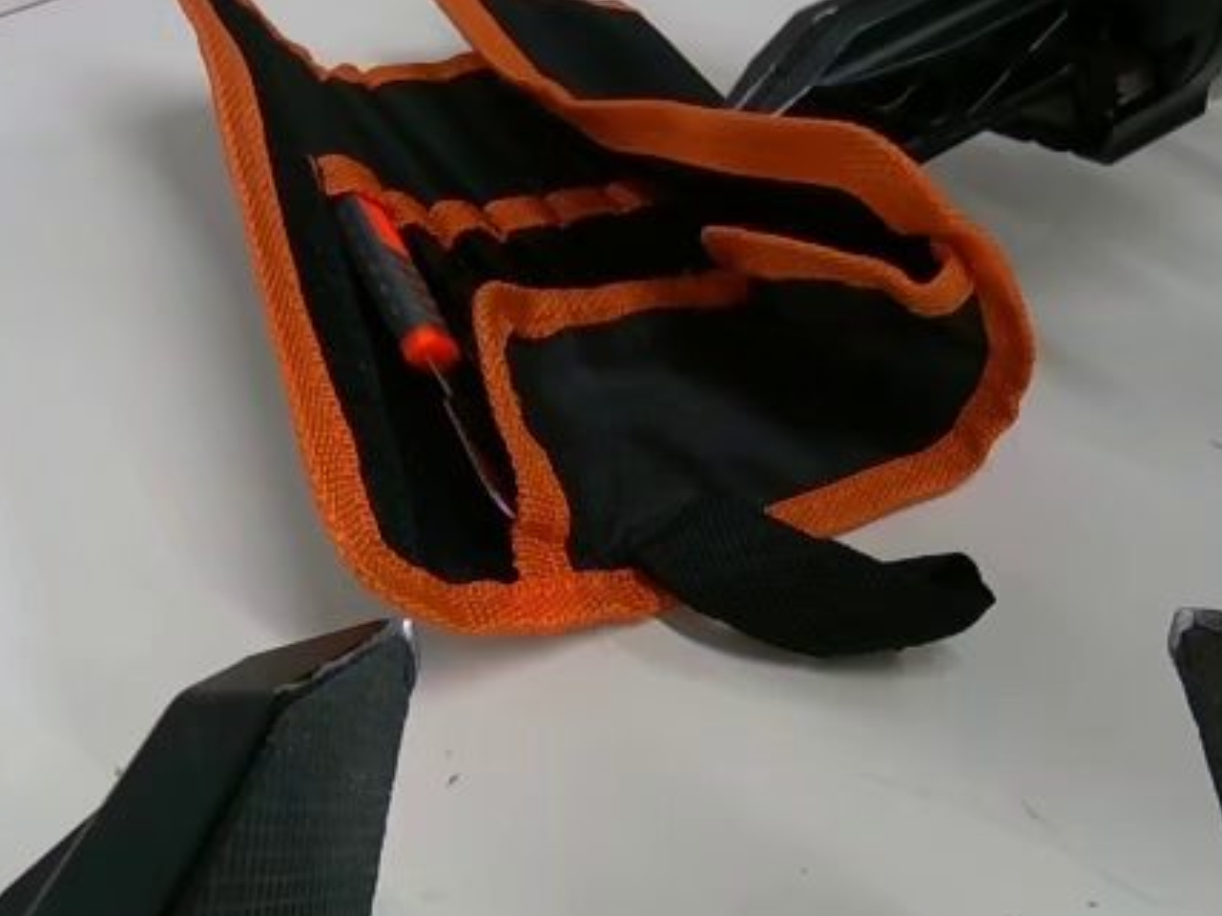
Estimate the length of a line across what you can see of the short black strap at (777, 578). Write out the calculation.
Actual span ≈ 5.5 cm
Edges: (639, 545), (967, 625)
Apparent span = sqrt((967 - 639)^2 + (625 - 545)^2) = 338 px
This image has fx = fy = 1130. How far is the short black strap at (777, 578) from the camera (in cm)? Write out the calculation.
Distance = focal length * actual span / apparent span = 1130 * 5.5 / 338 = 18.4 cm
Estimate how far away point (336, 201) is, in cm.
20.7
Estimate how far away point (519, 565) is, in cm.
17.6
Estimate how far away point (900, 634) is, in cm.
18.1
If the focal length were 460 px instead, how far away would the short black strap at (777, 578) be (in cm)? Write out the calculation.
Distance = focal length * actual span / apparent span = 460 * 5.5 / 338 = 7.5 cm
